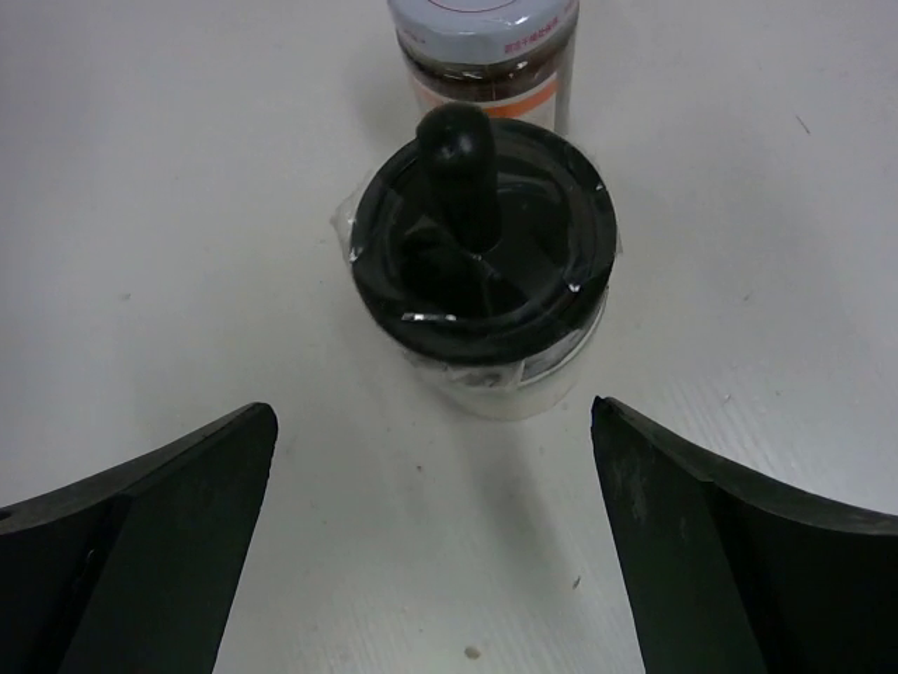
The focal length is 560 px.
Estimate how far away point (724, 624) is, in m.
0.077
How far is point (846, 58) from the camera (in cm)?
23.7
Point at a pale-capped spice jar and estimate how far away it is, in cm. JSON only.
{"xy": [497, 55], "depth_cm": 16.3}
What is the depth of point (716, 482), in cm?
8.6
